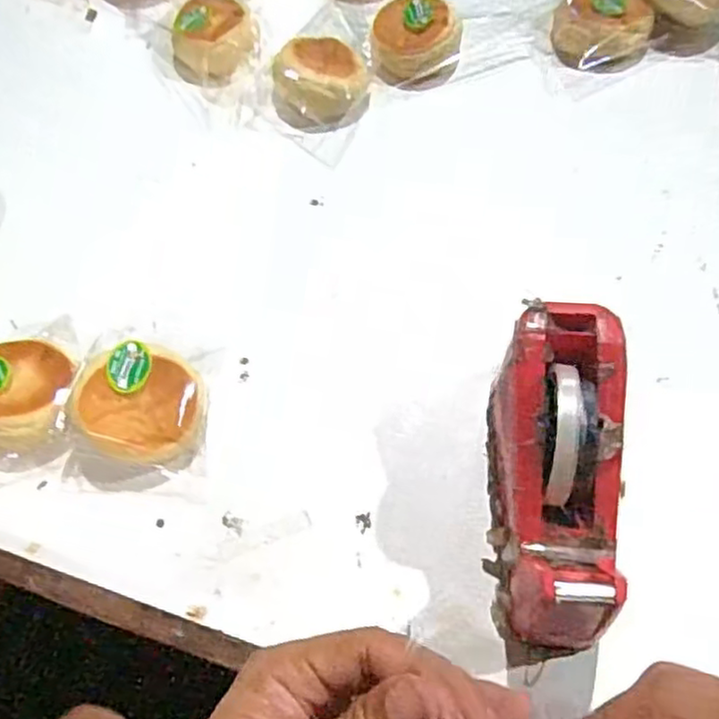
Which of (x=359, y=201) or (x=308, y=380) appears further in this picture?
(x=359, y=201)

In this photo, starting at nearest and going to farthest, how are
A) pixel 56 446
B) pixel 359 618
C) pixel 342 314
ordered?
pixel 359 618
pixel 56 446
pixel 342 314

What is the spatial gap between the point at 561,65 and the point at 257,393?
17.36 inches

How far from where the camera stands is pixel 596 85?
0.66 metres

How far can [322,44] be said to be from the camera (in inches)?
25.28

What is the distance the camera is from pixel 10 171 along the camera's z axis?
2.093ft

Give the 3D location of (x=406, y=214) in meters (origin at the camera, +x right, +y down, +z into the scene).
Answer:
(0.042, -0.131, 0.615)

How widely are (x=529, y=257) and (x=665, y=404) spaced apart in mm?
162

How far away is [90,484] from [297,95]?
385mm

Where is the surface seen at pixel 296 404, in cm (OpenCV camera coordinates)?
(-5.0, 3.5, 53.6)

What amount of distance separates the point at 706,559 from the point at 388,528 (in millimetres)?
220

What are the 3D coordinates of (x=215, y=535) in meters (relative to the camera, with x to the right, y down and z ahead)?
(-0.104, 0.126, 0.490)

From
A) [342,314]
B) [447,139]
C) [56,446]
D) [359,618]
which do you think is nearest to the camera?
[359,618]

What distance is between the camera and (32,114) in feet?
2.21

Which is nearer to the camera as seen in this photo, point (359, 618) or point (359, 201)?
point (359, 618)

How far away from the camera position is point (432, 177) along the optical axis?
632 millimetres

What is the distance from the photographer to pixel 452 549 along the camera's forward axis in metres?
0.48

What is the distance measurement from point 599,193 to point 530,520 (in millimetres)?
328

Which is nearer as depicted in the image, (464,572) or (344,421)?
(464,572)

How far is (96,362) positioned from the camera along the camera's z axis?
1.626 ft

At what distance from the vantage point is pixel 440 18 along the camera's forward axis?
646mm

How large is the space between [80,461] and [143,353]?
3.89 inches

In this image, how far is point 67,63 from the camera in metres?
0.70
